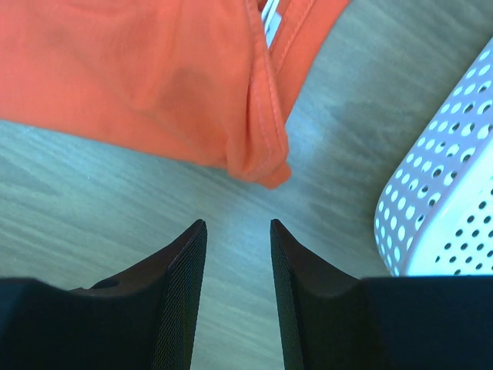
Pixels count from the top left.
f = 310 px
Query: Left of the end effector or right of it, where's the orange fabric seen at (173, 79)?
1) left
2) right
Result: 1) left
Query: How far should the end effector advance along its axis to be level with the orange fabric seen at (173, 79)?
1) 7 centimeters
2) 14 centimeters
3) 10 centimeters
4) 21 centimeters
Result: 1) 7 centimeters
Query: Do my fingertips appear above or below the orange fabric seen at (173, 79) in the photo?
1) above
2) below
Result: 2) below
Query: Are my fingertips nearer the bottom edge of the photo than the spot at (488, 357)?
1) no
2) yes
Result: 1) no
